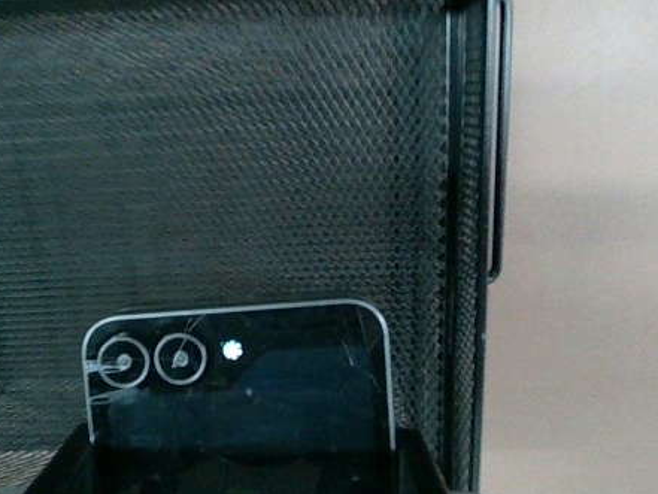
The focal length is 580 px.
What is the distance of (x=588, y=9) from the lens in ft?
0.970

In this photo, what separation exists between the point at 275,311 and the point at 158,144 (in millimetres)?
187

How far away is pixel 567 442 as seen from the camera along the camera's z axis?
359 millimetres

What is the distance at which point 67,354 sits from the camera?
1.073 feet

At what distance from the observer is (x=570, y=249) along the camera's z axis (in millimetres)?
328

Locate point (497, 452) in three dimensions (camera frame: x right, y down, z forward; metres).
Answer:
(0.102, 0.126, 0.360)

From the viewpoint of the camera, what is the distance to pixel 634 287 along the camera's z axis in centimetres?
33.5

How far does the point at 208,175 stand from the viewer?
30.2 cm

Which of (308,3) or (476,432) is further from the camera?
(476,432)

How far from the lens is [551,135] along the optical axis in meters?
0.311

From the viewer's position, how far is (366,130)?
29.8 cm

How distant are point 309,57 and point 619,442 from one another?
0.292m

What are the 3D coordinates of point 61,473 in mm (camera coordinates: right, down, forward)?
(-59, 50, 123)

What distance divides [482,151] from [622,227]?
0.639 feet

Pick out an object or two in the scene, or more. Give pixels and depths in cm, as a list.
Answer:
- black phone (236, 394): 14.0 cm

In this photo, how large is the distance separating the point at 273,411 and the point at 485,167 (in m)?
0.092

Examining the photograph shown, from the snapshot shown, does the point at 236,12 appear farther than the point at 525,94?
No

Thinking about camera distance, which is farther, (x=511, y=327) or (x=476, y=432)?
(x=511, y=327)
